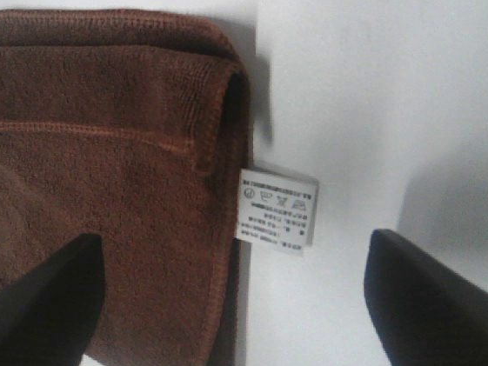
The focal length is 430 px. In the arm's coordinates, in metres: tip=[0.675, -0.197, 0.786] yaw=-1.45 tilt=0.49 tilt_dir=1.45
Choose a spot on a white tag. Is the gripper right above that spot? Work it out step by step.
White tag: pixel (276, 209)
Spot straight below the gripper: (263, 232)
Gap right in the image: about 0.003 m
Gap up in the image: about 0.008 m
Image right, in the arm's axes = (cos(yaw), sin(yaw)) = (cos(-1.45), sin(-1.45)) = (0.121, -0.993)
Image up, in the arm's axes = (-sin(yaw), cos(yaw)) = (0.993, 0.121)
Move = gap right * image right + gap up * image up = 0.003 * (0.121, -0.993) + 0.008 * (0.993, 0.121) = (0.008, -0.002) m
New position = tip + move = (0.675, -0.197) + (0.008, -0.002) = (0.683, -0.199) m
Length of the move = sqrt(0.008^2 + (-0.002)^2) = 0.008 m
Lined up (within 0.02 m)? 0.008 < 0.02, so yes
